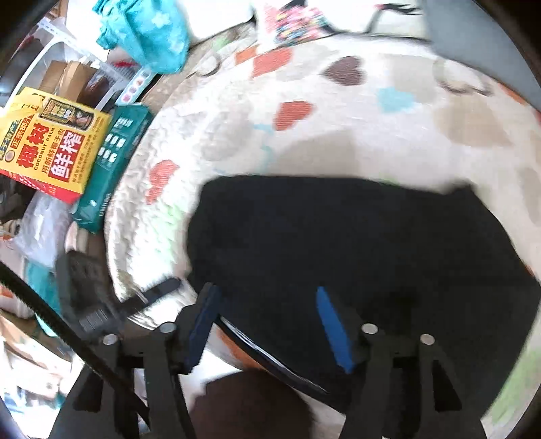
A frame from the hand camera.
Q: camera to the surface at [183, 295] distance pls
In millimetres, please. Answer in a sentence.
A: The camera is 248 millimeters from the surface at [183, 295].
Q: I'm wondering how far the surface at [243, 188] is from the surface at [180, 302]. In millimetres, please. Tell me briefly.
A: 172 millimeters
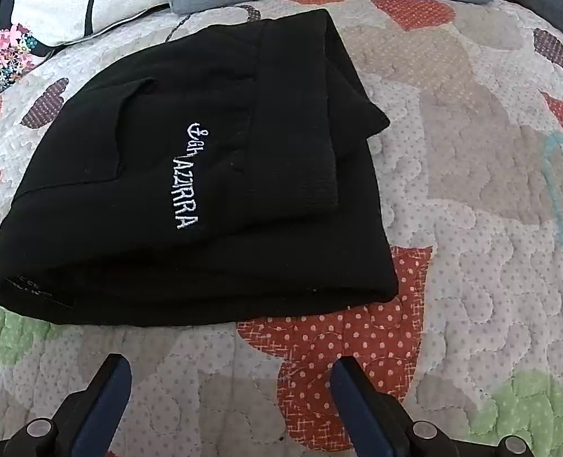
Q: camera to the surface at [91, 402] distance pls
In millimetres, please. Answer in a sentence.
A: The camera is 73 millimeters from the surface at [91, 402].
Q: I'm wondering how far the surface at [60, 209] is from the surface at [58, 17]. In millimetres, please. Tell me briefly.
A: 375 millimeters
